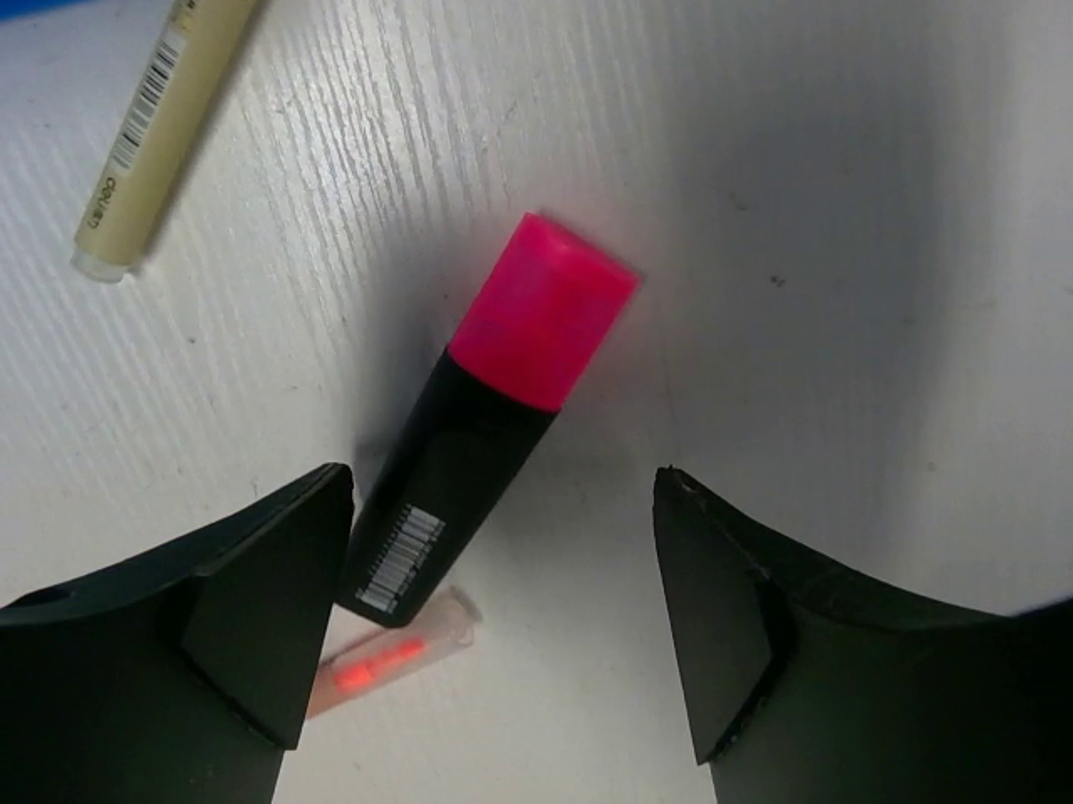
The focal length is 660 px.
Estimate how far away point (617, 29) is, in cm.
12.2
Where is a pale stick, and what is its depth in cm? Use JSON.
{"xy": [165, 123], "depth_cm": 12.6}
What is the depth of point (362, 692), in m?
0.18
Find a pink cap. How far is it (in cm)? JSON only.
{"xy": [545, 314], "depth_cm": 12.9}
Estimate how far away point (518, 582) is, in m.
0.17
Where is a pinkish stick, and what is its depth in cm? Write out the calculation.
Pixel: (389, 647)
Edges: (376, 632), (399, 677)
Span in pixels = √((399 − 376)² + (677 − 632)²) = 51 px
Actual span ≈ 1.3 cm
Distance = focal length × actual span ÷ span in pixels = 660 × 1.3 ÷ 51 = 16.8 cm
